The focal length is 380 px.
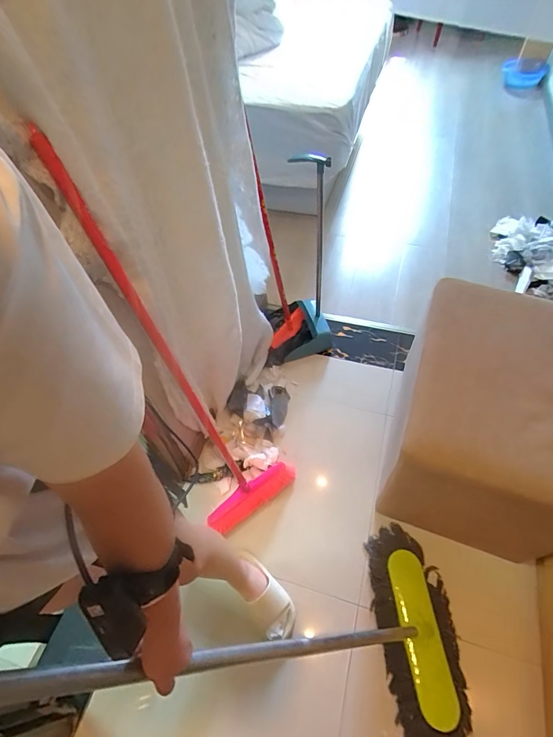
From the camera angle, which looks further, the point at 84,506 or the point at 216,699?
the point at 216,699

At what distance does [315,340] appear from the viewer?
148.4 cm

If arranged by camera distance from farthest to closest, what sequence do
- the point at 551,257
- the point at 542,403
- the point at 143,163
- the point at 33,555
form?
the point at 551,257, the point at 542,403, the point at 143,163, the point at 33,555

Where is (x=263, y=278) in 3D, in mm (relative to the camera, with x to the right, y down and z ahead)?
(-46, -327, 1368)

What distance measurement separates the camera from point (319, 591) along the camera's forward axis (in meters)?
1.08

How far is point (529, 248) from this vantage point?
1.77 m

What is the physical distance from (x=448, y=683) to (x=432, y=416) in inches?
23.91

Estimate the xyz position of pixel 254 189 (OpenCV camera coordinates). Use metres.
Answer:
(-0.061, -0.506, 1.071)

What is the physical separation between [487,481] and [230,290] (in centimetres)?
74.4

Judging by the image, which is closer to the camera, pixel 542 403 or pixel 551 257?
pixel 542 403

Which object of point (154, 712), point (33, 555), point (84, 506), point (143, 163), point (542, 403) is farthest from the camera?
point (154, 712)

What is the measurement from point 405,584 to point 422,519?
0.18 meters

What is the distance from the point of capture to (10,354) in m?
0.16

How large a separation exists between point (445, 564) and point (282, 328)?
0.98 meters

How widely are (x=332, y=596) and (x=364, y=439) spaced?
490 millimetres

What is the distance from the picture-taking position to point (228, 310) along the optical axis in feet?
3.39

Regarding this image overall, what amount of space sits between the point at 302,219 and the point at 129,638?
6.671ft

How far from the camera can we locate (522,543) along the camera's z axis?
37.45 inches

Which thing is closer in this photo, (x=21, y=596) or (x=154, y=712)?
(x=21, y=596)

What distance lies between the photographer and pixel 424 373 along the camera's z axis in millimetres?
1002

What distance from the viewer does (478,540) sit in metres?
1.05

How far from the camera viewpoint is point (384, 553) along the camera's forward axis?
3.524 feet

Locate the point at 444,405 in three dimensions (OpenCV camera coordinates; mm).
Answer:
(417, 93, 941)
